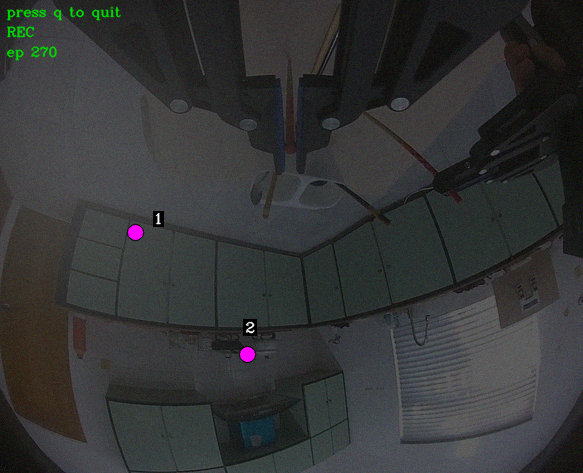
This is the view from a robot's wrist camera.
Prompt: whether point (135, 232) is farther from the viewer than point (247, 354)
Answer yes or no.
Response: no

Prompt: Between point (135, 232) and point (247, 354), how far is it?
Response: approx. 1.59 m

